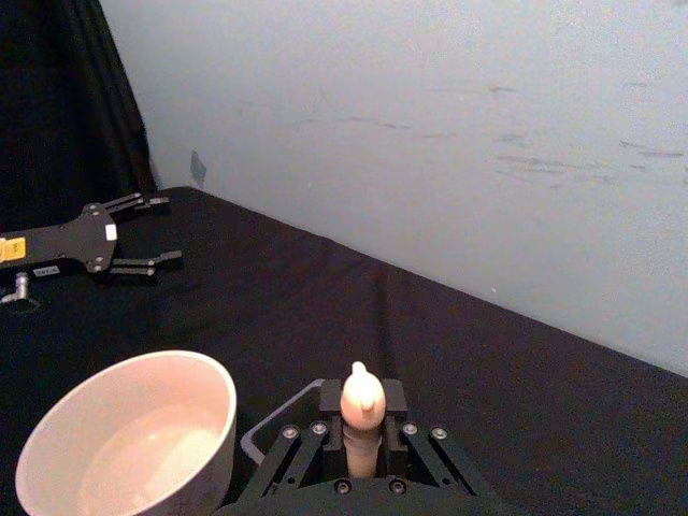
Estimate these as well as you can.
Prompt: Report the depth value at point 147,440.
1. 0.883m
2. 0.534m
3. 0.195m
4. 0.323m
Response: 4. 0.323m

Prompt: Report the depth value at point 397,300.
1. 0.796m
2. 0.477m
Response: 2. 0.477m

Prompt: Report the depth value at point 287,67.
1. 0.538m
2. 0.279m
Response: 1. 0.538m

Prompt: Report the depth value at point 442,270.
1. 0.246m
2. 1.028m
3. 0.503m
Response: 3. 0.503m

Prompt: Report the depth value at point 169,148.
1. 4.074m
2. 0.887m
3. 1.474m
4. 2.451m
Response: 2. 0.887m

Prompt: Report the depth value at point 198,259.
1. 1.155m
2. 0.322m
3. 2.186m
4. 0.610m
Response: 4. 0.610m

